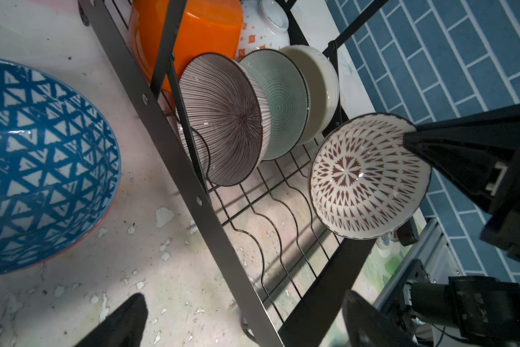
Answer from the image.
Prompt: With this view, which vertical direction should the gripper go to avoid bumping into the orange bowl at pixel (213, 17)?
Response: down

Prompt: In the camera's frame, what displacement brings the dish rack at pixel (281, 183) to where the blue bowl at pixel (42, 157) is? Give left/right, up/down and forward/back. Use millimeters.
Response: left: 210 millimetres, then up: 20 millimetres, then back: 128 millimetres

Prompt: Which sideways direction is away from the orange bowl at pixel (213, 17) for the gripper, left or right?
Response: right

